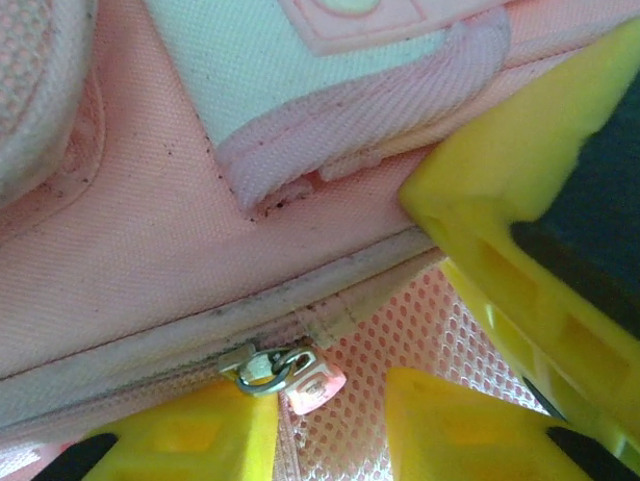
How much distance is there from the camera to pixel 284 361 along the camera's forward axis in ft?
0.253

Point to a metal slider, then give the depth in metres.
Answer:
(264,366), 0.076 metres

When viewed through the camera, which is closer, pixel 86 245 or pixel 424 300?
pixel 86 245

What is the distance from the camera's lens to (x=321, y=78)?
0.063 metres

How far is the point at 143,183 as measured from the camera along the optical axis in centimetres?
6.7

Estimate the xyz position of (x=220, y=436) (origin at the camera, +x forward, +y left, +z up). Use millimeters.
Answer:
(64, 16, -31)

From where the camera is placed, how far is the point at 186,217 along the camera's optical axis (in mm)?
68

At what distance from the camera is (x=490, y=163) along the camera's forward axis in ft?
0.186

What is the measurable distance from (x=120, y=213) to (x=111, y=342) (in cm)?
2.1

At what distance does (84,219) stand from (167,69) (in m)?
0.028

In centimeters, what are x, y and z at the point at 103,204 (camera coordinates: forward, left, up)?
(6.6, 3.5, 0.6)

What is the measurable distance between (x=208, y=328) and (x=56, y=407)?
2.7cm

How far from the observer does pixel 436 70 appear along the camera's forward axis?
0.215ft

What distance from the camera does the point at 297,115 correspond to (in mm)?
62

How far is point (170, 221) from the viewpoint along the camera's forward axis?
0.068 m

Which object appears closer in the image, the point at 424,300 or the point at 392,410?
the point at 392,410

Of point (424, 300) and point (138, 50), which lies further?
point (424, 300)

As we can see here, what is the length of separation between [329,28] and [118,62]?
0.114ft
